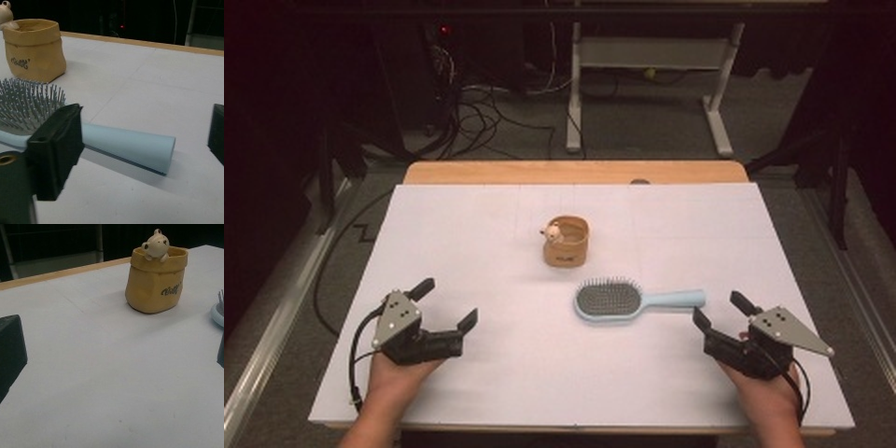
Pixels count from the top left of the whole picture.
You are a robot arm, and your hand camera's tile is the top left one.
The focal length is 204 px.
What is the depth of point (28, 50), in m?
0.270
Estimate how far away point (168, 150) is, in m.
0.155
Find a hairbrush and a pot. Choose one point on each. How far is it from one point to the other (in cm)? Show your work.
Hairbrush: at (129, 144), depth ≈ 16.9 cm
Pot: at (32, 48), depth ≈ 27.0 cm
Offset in the image plane ≈ 17.0 cm
Depth offset = 27.0 − 16.9 = 10.1 cm
Distance = √(offset in the image plane² + depth offset²) = √(17.0² + 10.1²) = 19.8 cm
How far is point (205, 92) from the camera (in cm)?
27.7
